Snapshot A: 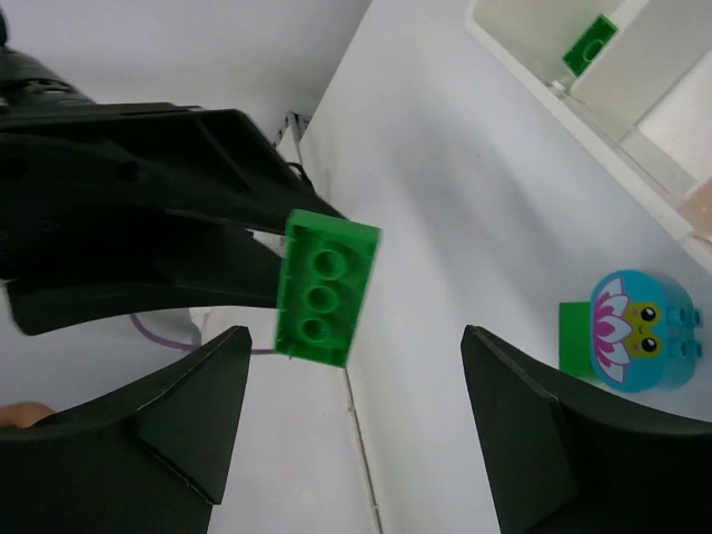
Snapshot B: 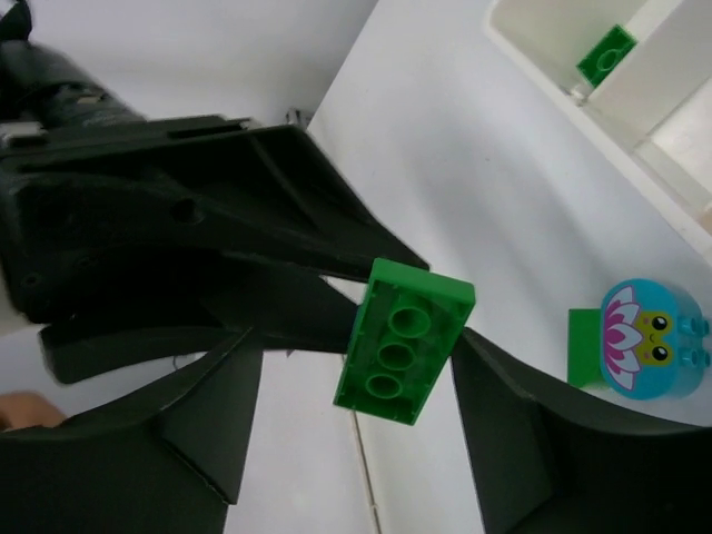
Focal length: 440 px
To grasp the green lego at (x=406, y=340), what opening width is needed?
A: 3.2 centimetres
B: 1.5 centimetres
A

